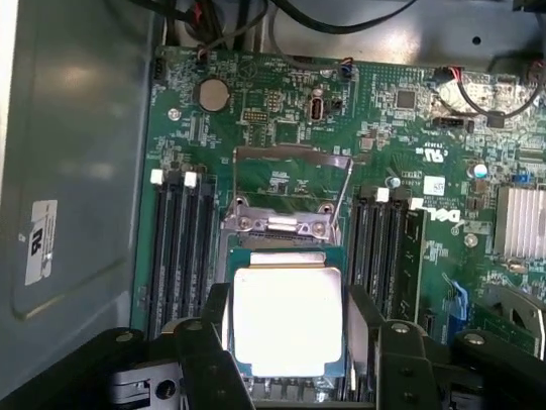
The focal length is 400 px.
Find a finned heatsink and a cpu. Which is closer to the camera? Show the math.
Finned heatsink: at (538, 222), depth ≈ 24.1 cm
Cpu: at (287, 322), depth ≈ 13.5 cm
Compare the depths: 13.5 < 24.1
Closer: cpu
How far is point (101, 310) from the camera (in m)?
0.213
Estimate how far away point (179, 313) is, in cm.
25.0
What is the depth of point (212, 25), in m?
0.259
